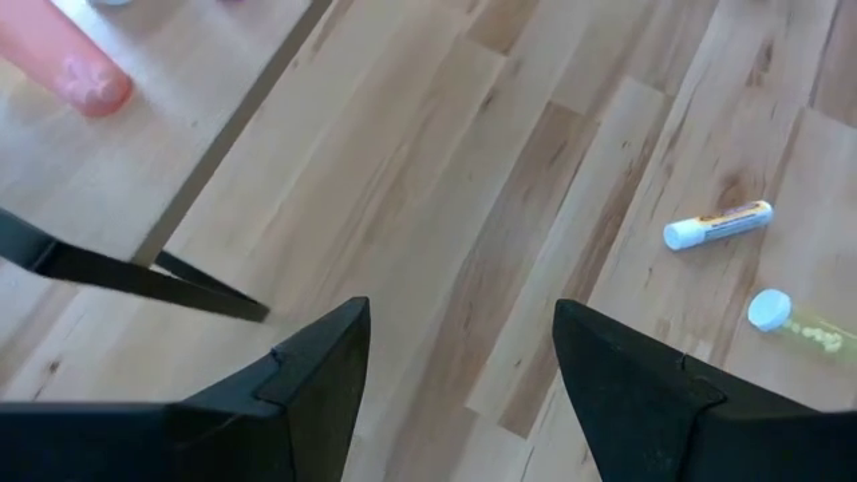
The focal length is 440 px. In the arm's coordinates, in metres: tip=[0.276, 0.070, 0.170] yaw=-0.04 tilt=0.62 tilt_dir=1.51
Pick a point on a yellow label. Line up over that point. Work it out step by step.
Yellow label: pixel (751, 208)
Spot straight below the gripper: (443, 348)
Gap right in the picture ≈ 0.212 m
Gap up in the picture ≈ 0.093 m
Picture right, in the arm's axes = (cos(yaw), sin(yaw)) = (cos(-0.04), sin(-0.04)) = (0.999, -0.040)
Picture up, in the arm's axes = (-sin(yaw), cos(yaw)) = (0.040, 0.999)
Move = gap right * picture right + gap up * picture up = 0.212 * (0.999, -0.040) + 0.093 * (0.040, 0.999) = (0.216, 0.084) m
New position = tip + move = (0.276, 0.070) + (0.216, 0.084) = (0.492, 0.154) m
Length of the move = sqrt(0.216^2 + 0.084^2) = 0.232 m
Lined up before moving (within 0.02 m)? 0.232 >= 0.02, so no
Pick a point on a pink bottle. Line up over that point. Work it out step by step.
Pink bottle: pixel (46, 46)
Spot straight below the gripper: (443, 348)
Gap right in the picture ≈ -0.136 m
Gap up in the picture ≈ 0.089 m
Picture right, in the arm's axes = (cos(yaw), sin(yaw)) = (cos(-0.04), sin(-0.04)) = (0.999, -0.040)
Picture up, in the arm's axes = (-sin(yaw), cos(yaw)) = (0.040, 0.999)
Move = gap right * picture right + gap up * picture up = -0.136 * (0.999, -0.040) + 0.089 * (0.040, 0.999) = (-0.132, 0.094) m
New position = tip + move = (0.276, 0.070) + (-0.132, 0.094) = (0.144, 0.164) m
Length of the move = sqrt((-0.132)^2 + 0.094^2) = 0.162 m
Lined up before moving (within 0.02 m)? 0.162 >= 0.02, so no
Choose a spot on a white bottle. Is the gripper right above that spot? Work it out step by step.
White bottle: pixel (700, 229)
Spot straight below the gripper: (443, 348)
Gap right in the picture ≈ 0.174 m
Gap up in the picture ≈ 0.077 m
Picture right, in the arm's axes = (cos(yaw), sin(yaw)) = (cos(-0.04), sin(-0.04)) = (0.999, -0.040)
Picture up, in the arm's axes = (-sin(yaw), cos(yaw)) = (0.040, 0.999)
Move = gap right * picture right + gap up * picture up = 0.174 * (0.999, -0.040) + 0.077 * (0.040, 0.999) = (0.177, 0.070) m
New position = tip + move = (0.276, 0.070) + (0.177, 0.070) = (0.453, 0.140) m
Length of the move = sqrt(0.177^2 + 0.070^2) = 0.190 m
Lined up (within 0.02 m)? 0.190 >= 0.02, so no
